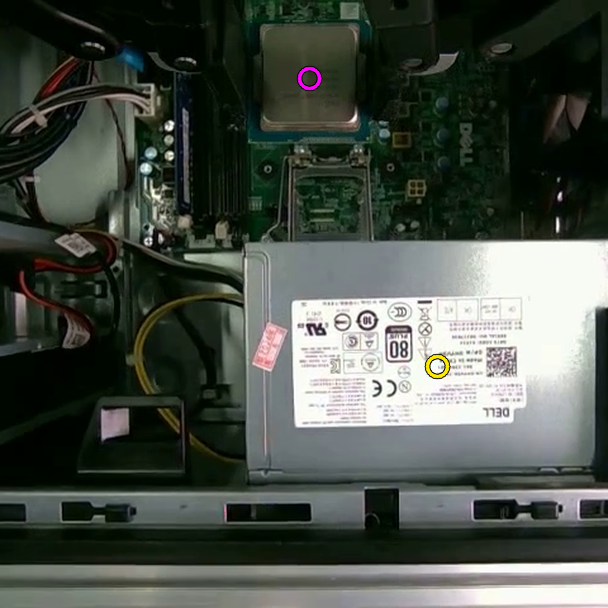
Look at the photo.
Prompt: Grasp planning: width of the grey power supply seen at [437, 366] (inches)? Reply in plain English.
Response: Close to 3.1 inches.

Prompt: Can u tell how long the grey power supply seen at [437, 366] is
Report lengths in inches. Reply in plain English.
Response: 4.6 inches.

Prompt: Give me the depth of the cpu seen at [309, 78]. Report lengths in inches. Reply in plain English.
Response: Somewhere near 5.9 inches.

